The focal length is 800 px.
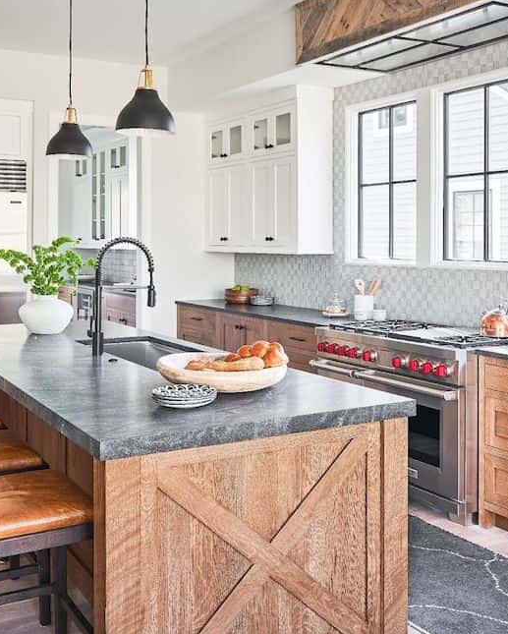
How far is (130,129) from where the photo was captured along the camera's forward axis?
3343mm

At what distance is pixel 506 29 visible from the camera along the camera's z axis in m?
4.15

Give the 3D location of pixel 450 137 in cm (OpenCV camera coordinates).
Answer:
(122, -112, 500)

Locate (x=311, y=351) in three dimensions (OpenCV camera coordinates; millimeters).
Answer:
(373, 220, 5219)

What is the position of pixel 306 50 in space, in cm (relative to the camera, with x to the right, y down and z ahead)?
(33, -166, 494)

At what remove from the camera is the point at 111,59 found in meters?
6.57

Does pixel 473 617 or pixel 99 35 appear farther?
pixel 99 35

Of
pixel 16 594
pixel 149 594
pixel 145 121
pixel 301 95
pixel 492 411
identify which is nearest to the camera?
pixel 149 594

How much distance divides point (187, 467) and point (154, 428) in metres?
0.14

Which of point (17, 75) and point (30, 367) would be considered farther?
point (17, 75)

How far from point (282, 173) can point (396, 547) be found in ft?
12.6

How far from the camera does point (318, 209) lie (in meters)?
5.91

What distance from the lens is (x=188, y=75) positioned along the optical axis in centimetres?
659

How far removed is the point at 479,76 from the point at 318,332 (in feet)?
5.82

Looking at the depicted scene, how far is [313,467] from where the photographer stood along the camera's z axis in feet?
7.95

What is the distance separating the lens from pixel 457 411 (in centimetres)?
400

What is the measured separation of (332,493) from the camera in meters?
2.46

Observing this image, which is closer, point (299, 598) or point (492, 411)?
point (299, 598)

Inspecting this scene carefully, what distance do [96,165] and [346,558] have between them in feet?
24.0

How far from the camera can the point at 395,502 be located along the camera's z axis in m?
2.56

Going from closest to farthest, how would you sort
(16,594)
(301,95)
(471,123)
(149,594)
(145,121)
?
(149,594) < (16,594) < (145,121) < (471,123) < (301,95)

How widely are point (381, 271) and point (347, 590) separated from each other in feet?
10.9

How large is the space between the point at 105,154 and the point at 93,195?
575 millimetres
